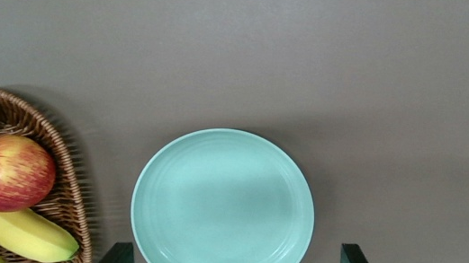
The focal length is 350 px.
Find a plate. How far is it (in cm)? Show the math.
Pixel: (222, 211)
Opposite edges: (130, 214), (314, 214)
Apparent span = 314 - 130 = 184 px
True span ~ 19.7 cm
Depth = focal length * true span / apparent span = 350 * 19.7 / 184 = 37.5 cm
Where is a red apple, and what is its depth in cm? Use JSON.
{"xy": [10, 172], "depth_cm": 31.8}
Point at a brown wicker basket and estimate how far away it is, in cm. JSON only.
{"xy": [74, 195], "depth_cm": 36.2}
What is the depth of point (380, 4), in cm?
36.0
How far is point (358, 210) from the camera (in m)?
0.40
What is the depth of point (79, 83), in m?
0.38
